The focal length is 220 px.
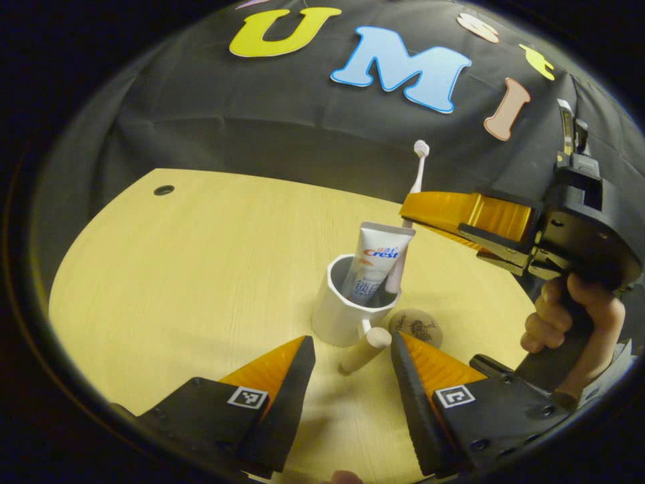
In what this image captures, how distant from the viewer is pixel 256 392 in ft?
0.222

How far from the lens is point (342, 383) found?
0.208 meters

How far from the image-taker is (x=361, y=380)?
0.704 ft

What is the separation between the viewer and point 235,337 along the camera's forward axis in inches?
8.98

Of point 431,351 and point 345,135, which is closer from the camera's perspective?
point 431,351

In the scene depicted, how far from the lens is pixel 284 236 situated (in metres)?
0.405

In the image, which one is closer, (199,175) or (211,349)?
(211,349)

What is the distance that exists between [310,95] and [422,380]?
636mm

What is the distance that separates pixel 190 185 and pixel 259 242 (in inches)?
12.56

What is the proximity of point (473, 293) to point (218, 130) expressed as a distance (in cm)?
82.8

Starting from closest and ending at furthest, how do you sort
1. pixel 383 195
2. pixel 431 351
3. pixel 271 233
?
pixel 431 351, pixel 271 233, pixel 383 195

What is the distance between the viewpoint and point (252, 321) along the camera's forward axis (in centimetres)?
25.3

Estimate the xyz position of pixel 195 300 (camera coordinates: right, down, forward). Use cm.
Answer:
(-18.0, 8.8, 25.2)

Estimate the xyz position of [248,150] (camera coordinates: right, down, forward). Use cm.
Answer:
(-22.0, -29.8, 54.6)

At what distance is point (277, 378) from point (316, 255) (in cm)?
30.3

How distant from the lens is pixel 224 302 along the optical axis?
263 mm

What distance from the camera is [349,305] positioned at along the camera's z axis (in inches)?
7.46

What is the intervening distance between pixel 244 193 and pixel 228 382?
49.6cm

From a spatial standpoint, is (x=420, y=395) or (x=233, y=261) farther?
(x=233, y=261)

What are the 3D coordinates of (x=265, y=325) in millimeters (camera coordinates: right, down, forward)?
(-77, 120, 254)

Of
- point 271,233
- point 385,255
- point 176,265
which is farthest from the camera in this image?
point 271,233

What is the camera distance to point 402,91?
0.425m
